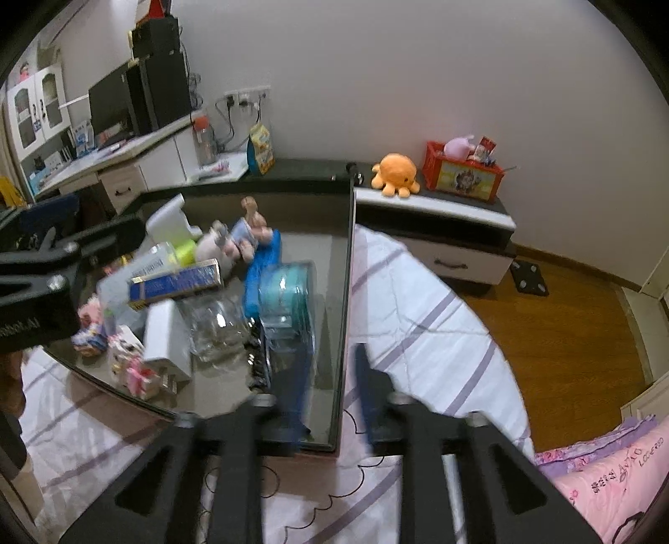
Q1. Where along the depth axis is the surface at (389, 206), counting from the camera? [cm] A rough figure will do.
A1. Looks like 87 cm.

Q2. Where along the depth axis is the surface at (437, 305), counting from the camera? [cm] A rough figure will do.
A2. Looks like 21 cm.

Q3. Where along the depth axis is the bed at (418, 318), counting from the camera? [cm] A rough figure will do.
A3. Looks like 20 cm.

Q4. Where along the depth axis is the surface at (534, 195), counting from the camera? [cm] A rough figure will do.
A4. Looks like 101 cm.

